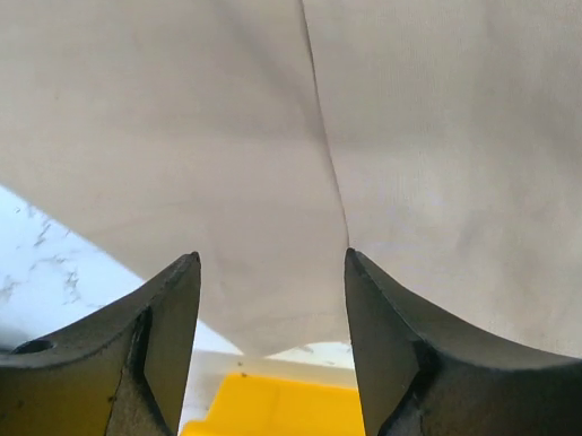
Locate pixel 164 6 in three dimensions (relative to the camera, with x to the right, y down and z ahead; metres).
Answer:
(-0.059, -0.099, 0.201)

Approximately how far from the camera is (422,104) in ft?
0.662

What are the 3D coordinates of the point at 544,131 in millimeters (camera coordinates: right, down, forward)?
(113, -39, 199)

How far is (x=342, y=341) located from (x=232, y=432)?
9.8 cm

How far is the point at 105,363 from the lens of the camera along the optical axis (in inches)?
2.69

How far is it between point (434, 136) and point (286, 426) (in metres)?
0.220

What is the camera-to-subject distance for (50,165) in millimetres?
275

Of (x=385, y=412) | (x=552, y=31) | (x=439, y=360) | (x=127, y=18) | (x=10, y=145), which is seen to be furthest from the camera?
(x=10, y=145)

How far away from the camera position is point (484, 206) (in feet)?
0.733

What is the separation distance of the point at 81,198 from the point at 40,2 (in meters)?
0.119

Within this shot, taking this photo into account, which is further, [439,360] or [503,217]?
[503,217]

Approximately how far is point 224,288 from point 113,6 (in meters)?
0.183

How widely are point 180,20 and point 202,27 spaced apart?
11mm

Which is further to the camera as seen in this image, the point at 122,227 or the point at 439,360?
the point at 122,227

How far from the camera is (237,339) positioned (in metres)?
0.331

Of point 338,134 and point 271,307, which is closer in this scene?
point 338,134

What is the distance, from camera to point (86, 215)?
0.292 m

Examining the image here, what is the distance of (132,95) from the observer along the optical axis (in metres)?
0.233

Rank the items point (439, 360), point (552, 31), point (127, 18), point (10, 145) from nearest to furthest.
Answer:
point (439, 360)
point (552, 31)
point (127, 18)
point (10, 145)

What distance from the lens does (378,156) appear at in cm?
22.1

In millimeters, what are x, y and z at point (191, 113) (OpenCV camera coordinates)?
(-53, -55, 232)

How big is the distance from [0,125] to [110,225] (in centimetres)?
9.0

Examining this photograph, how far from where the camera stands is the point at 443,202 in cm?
22.8
